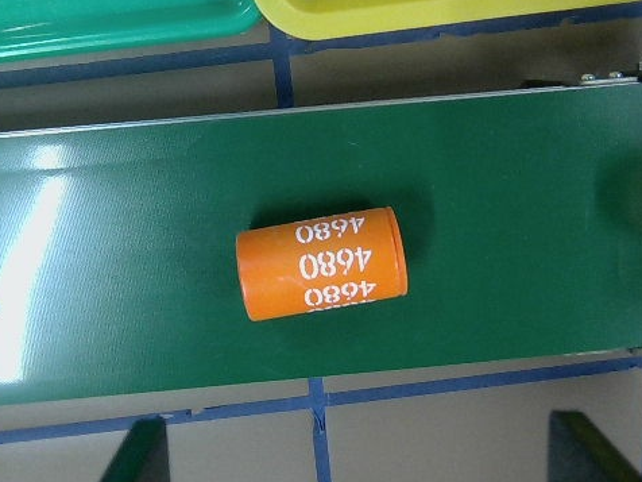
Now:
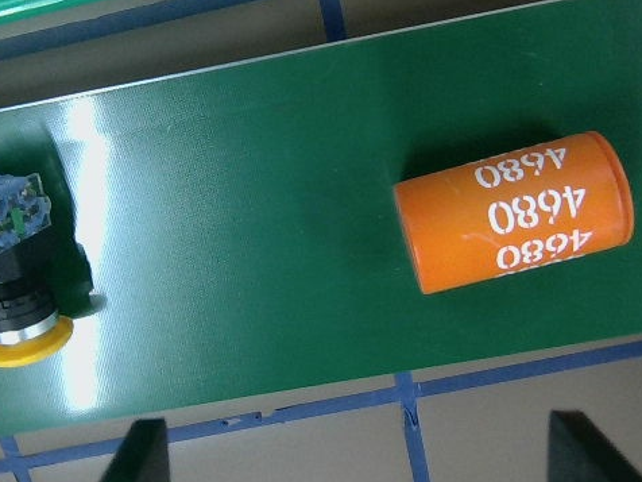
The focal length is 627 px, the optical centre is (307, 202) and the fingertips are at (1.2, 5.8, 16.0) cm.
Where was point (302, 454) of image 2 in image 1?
[224, 449]
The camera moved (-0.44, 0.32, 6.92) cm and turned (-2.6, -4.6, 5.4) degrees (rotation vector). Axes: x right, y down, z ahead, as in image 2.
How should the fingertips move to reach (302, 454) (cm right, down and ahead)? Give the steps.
In image 1: (224, 449)
Lens distortion: small
Without the rotation = (224, 449) rotated by (2.6, 4.6, -5.4) degrees = (297, 420)
Parallax in y = 420 − 454 = -34 px
Pixels from centre = 420 − 202 = 218 px
Depth = (focal length × move down − pixels from centre × move ahead) ÷ parallax = (627 × 0.32 − 218 × 6.92) ÷ (-34) = (200.64 − 1508.56) ÷ (-34) = -1307.92 ÷ (-34) = 38.5 cm
Right of the camera = (x − centre x) × depth ÷ focal length = (302 − 307) × 38.5 ÷ 627 = -0.3 cm
Down from the camera = (y − centre y) × depth ÷ focal length = (454 − 202) × 38.5 ÷ 627 = 15.5 cm
Offset = (right, down, depth) − fingertips = (-0.3, 15.5, 38.5) − (1.2, 5.8, 16.0) = (-1.5, 9.7, 22.5) cm
Would closing now pinch that exact spot? no
